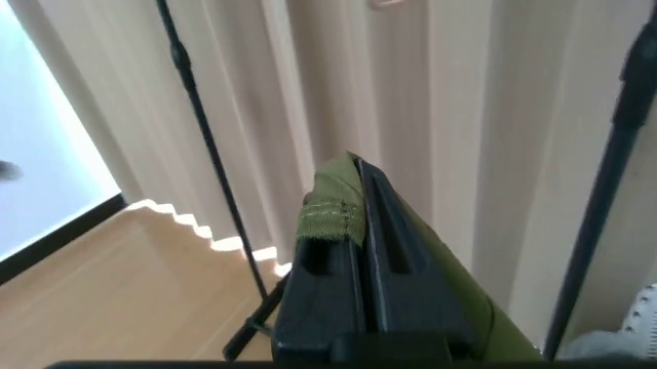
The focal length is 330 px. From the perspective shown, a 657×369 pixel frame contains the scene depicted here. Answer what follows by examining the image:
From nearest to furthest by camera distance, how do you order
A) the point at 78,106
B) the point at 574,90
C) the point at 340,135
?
the point at 574,90, the point at 340,135, the point at 78,106

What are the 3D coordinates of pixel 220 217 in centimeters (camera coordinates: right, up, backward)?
(-38.9, -12.2, -121.2)

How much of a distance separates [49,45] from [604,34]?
1.380 metres

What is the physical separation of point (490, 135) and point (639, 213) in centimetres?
24.5

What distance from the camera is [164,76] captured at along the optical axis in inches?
32.07

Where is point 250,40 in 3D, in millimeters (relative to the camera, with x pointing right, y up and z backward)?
(-151, 287, -660)

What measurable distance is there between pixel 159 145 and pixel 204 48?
375mm

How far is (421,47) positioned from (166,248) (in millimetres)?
1277

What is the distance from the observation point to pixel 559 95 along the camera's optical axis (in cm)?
50.8

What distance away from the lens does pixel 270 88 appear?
28.63 inches

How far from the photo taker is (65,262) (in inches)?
56.60

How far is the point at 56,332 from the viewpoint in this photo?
1.134m

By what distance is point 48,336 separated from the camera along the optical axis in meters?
1.125

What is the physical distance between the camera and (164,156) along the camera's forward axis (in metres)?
1.045

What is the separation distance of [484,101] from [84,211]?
1.848 meters

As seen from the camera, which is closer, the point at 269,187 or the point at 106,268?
the point at 269,187

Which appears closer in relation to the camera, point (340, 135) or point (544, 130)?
point (544, 130)

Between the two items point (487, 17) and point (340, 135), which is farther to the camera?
point (340, 135)

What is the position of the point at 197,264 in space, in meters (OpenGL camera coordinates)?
(-0.493, -0.308, -1.266)

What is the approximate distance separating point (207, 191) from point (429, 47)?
853mm

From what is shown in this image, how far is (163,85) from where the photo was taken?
0.839m

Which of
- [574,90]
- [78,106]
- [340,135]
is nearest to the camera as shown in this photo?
[574,90]

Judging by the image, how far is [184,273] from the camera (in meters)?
1.244
